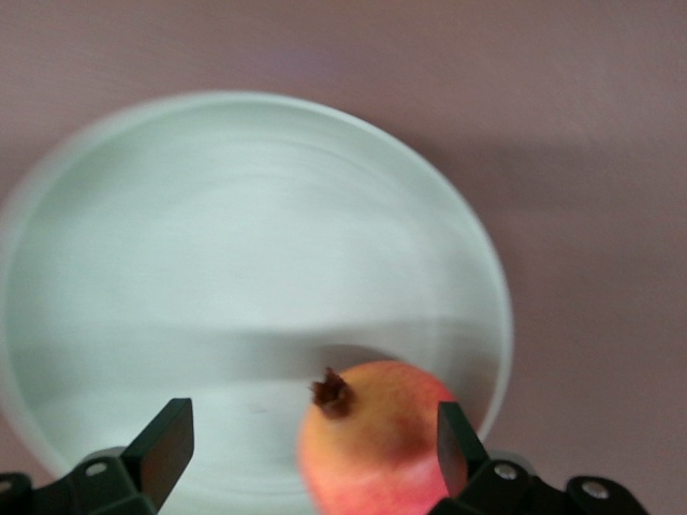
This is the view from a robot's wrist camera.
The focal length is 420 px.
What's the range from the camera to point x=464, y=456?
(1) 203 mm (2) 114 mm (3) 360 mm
(2)
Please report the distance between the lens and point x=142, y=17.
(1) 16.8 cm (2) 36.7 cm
(1)
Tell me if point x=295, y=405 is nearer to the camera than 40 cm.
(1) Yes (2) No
(1)
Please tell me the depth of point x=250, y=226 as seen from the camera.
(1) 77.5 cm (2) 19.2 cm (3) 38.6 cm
(2)
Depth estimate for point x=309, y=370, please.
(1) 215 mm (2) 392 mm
(1)
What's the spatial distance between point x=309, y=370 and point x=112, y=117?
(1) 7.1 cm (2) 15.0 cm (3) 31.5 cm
(2)
